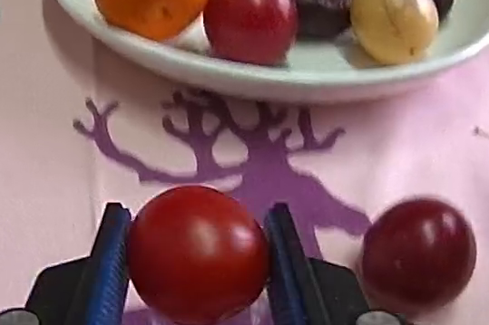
Held up as a printed transparency and seen from its reverse side, which side of the dark red plum would the red tomato at pixel [197, 255] be on, left or right? Answer: right
If a spotlight crossed the photo starting at the left edge, would it light the dark red plum after or before lighting the centre? Answer: after
First claim: the dark red plum is nearer the camera than the red tomato at pixel [197, 255]. Second claim: the red tomato at pixel [197, 255] is nearer the camera than the dark red plum. Which is false, the first claim or the second claim? Answer: the first claim
In a depth image where larger numbers mean farther from the camera, which would have the larger value, the dark red plum or the red tomato at pixel [197, 255]? Answer: the dark red plum
